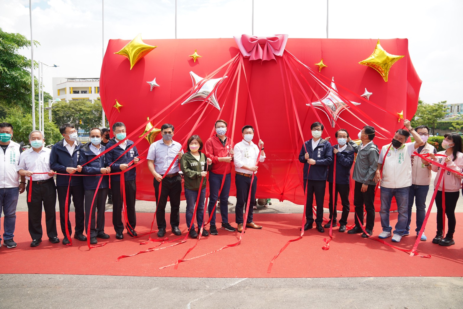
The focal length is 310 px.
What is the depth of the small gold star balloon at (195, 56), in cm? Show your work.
Opposite edges: (188, 56), (196, 49)
True size ≈ 17.9 cm
Size in the image = √((196 − 188)² + (56 − 49)²) = 11 px
Depth = focal length × true size ÷ size in the image = 310 × 17.9 ÷ 11 = 504.5 cm
